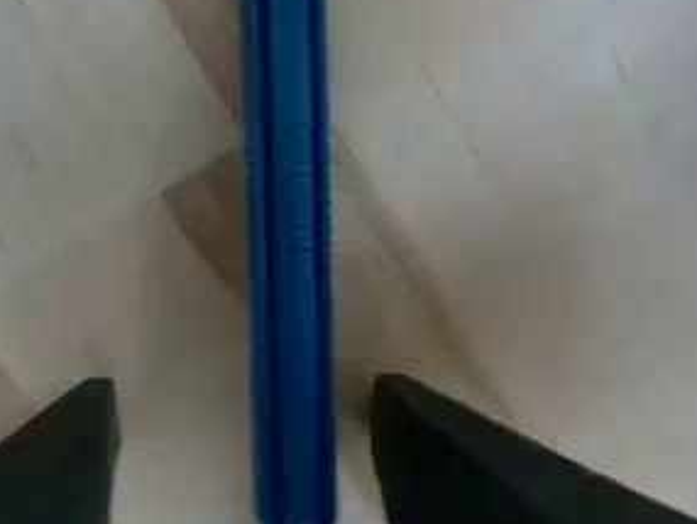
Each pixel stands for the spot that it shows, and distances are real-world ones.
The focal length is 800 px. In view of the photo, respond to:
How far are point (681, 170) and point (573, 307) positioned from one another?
2.3cm

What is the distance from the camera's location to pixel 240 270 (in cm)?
10.4

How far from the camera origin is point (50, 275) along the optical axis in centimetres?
9.8

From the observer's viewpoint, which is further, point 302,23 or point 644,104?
point 644,104

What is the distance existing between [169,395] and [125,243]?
0.070ft

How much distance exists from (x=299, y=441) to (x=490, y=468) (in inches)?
0.96

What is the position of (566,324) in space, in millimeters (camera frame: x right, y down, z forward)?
(28, 9, 116)

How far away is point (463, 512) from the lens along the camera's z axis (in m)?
0.082

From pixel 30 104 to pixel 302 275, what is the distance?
4.0cm

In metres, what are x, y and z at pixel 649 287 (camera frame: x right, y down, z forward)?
(0.039, 0.004, 0.118)

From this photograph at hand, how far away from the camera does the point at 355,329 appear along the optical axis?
4.29 inches

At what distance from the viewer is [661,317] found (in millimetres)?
119

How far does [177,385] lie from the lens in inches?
4.10

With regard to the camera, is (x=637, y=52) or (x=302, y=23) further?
(x=637, y=52)

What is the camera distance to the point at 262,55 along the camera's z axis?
9.3 cm

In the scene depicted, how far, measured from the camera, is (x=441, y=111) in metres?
0.108

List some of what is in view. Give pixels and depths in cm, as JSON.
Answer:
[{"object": "thin blue razor", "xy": [287, 216], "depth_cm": 9.3}]
